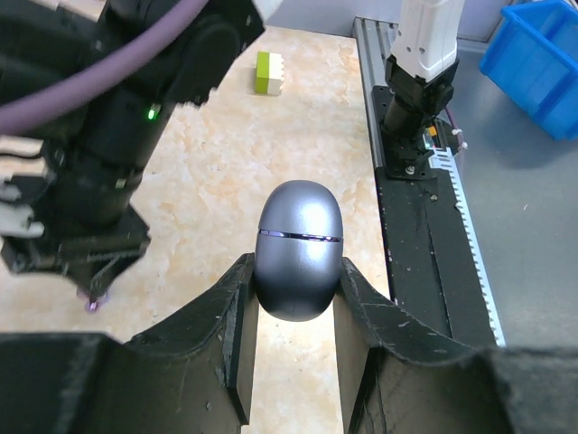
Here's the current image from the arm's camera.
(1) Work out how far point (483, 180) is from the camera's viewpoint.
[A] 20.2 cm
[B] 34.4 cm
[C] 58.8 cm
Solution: [C] 58.8 cm
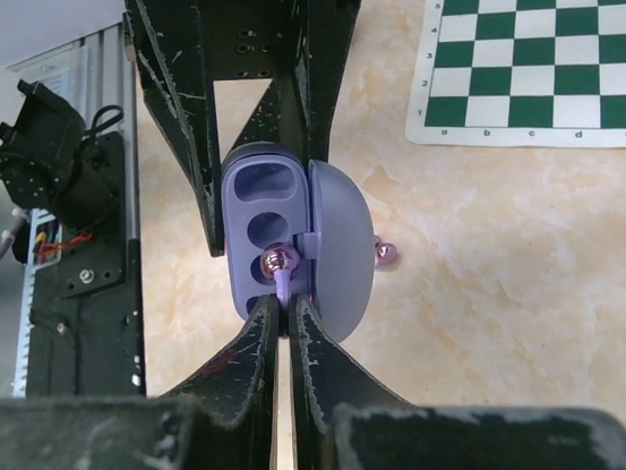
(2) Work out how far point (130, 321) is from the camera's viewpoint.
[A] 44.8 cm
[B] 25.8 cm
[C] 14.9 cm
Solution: [A] 44.8 cm
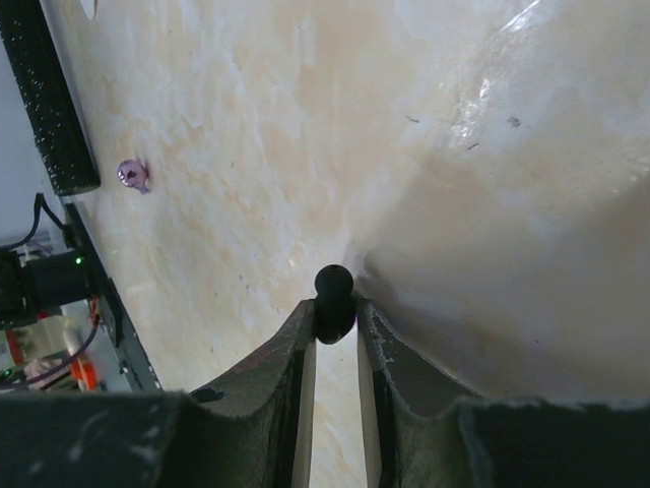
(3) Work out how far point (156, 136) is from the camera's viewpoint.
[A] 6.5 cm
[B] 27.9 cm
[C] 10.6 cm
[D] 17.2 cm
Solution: [B] 27.9 cm
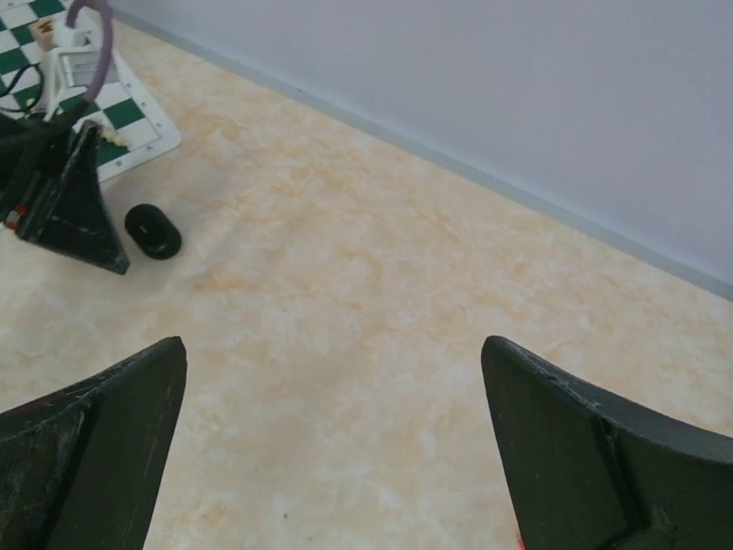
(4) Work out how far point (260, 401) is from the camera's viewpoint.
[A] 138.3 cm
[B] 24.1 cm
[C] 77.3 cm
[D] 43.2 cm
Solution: [D] 43.2 cm
